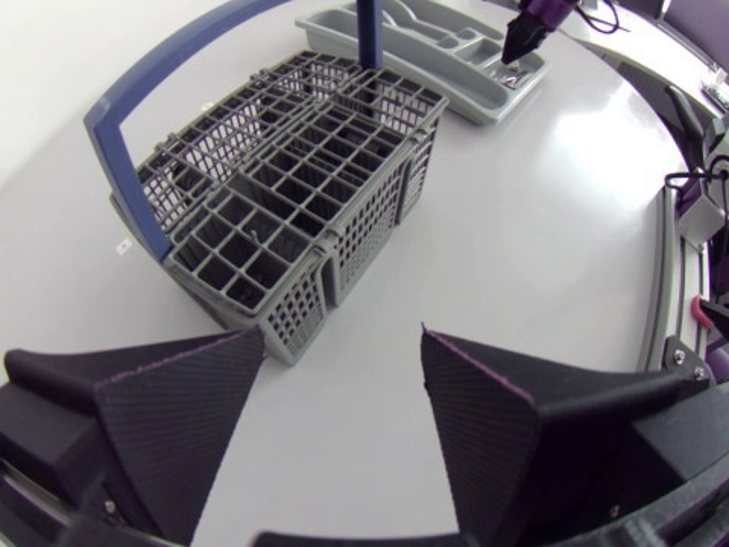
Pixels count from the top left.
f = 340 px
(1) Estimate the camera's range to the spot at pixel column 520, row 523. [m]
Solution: 0.046 meters
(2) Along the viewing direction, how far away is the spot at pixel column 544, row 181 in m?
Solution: 0.362 meters
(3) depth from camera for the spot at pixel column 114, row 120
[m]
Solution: 0.095 meters
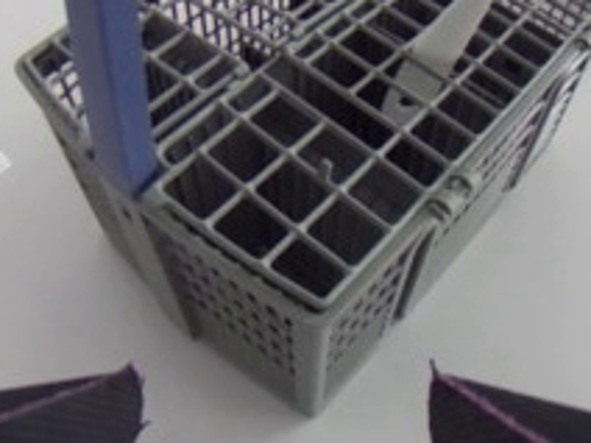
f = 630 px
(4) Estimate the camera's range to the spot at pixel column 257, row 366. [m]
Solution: 0.245 meters
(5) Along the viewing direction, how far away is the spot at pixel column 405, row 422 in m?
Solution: 0.259 meters
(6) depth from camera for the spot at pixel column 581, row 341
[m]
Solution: 0.277 meters
